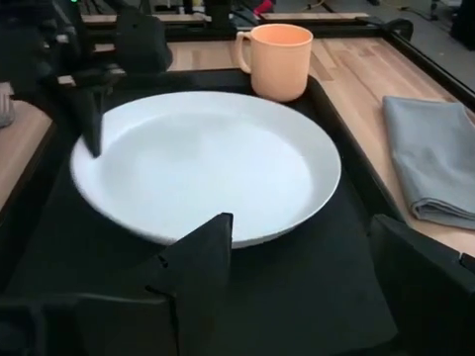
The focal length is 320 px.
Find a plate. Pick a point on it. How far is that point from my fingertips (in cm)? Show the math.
Where the fingertips would meet: pixel (309, 230), depth: about 10.9 cm
Plate: pixel (210, 152), depth: about 37.8 cm
Ahead = object depth - fingertip depth = 37.8 - 10.9 = 26.9 cm
Right of the fingertips: about -9.0 cm
Down from the fingertips: about -4.6 cm
Distance = sqrt(ahead^2 + right^2 + down^2) = sqrt(26.9^2 + (-9.0)^2 + (-4.6)^2) = 28.7 cm
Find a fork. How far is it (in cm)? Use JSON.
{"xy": [0, 117], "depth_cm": 41.7}
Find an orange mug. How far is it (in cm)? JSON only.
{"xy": [277, 69], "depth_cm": 43.6}
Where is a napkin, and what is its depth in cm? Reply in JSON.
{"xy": [460, 194], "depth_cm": 33.6}
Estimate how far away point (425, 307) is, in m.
0.076
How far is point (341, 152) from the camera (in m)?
0.387
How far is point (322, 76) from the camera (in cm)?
56.0
